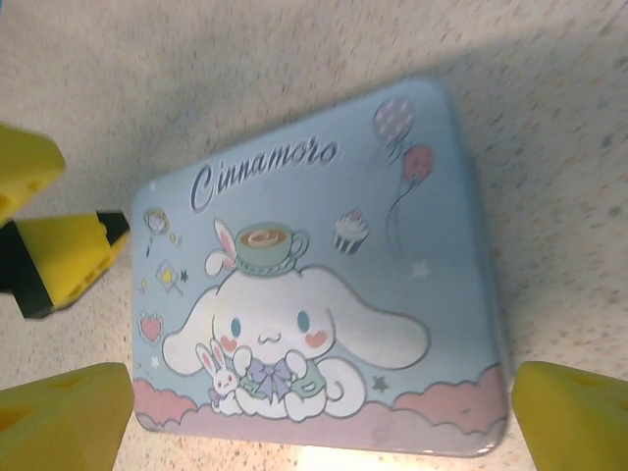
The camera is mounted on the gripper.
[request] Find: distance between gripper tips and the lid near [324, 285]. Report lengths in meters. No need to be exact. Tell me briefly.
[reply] Estimated at 0.06m.
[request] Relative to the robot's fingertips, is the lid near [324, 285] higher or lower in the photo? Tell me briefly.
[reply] In the photo, the lid near [324, 285] appears higher than the robot's fingertips.
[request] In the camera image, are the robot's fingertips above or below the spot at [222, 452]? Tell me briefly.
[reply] The robot's fingertips appear above the spot at [222, 452] in the camera image.
